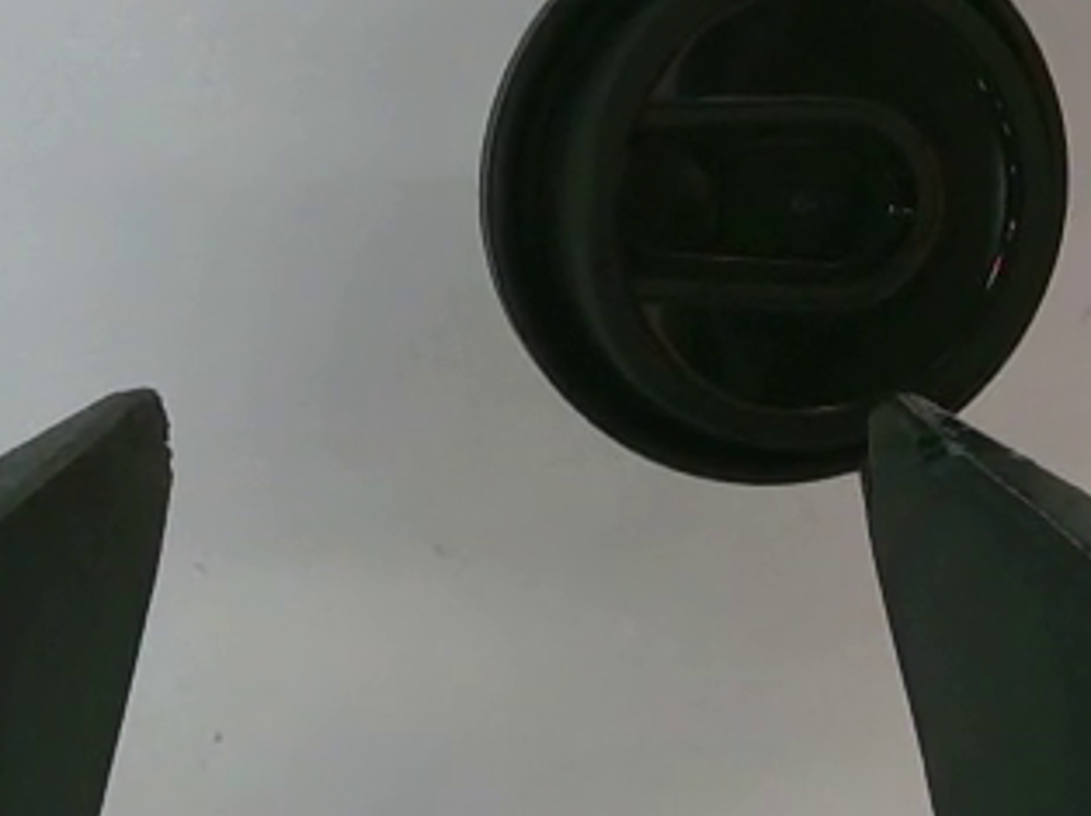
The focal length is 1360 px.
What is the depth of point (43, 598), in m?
0.111
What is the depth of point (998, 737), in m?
0.108
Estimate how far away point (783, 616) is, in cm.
31.1
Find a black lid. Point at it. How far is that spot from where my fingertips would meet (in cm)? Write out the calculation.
Where the fingertips would meet: pixel (512, 424), depth ≈ 14.9 cm
Black lid: pixel (773, 147), depth ≈ 19.1 cm
Forward = object depth - fingertip depth = 19.1 - 14.9 = 4.2 cm
Right of the fingertips ≈ 3.6 cm
Down from the fingertips ≈ -3.4 cm
Distance = √(forward² + right² + down²) = √(4.2² + 3.6² + (-3.4)²) = 6.5 cm
